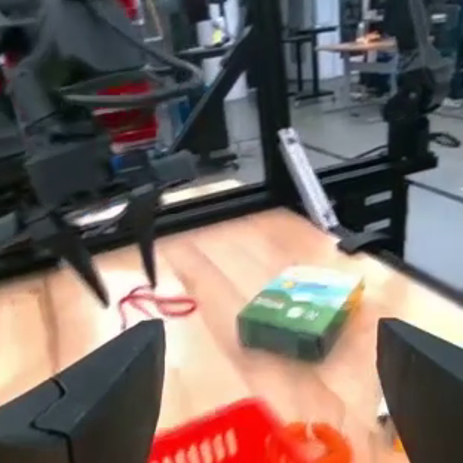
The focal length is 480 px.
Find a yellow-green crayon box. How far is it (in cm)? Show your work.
Location: (291, 321)
Edge pixels: (254, 299), (345, 320)
Apparent size = sqrt((345 - 254)^2 + (320 - 299)^2) = 93 px
Real size: about 7.6 cm
Distance from the camera = focal length * real size / apparent size = 480 * 7.6 / 93 = 39.2 cm
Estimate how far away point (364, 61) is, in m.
5.08
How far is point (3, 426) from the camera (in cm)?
6.1
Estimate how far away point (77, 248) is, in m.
0.39
